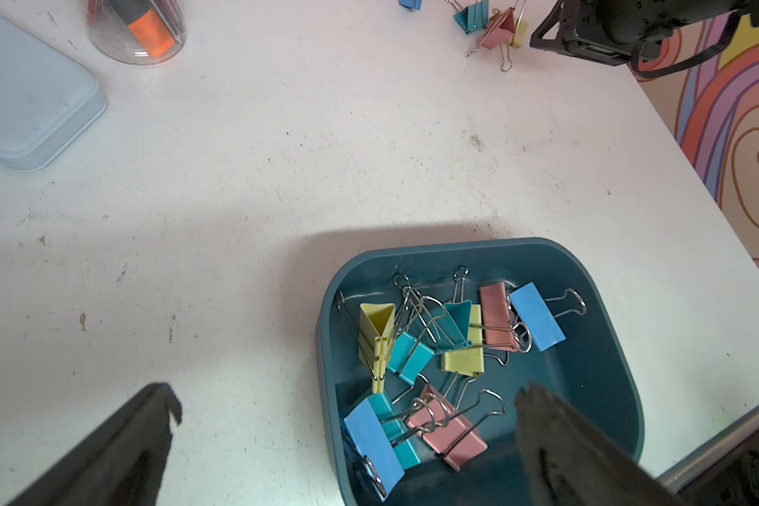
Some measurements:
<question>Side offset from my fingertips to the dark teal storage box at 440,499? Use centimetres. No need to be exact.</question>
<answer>Right: 7 cm</answer>
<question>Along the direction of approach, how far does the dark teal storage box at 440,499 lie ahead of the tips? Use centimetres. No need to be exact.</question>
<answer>7 cm</answer>
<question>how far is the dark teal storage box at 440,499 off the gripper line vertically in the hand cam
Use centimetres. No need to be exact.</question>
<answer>Down: 19 cm</answer>
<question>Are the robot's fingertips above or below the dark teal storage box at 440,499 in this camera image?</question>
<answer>Above</answer>
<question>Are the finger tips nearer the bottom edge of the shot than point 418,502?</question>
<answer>No</answer>
